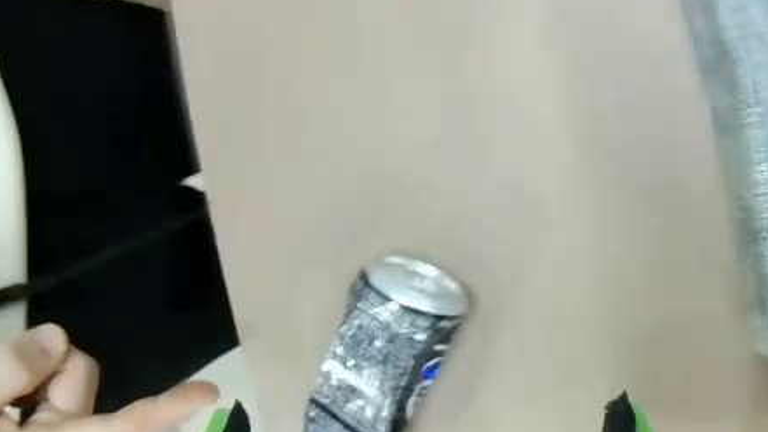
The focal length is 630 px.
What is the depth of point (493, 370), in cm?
30.9
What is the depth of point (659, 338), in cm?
27.0
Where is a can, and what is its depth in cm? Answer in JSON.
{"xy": [406, 307], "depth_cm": 27.0}
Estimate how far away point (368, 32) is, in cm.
30.7
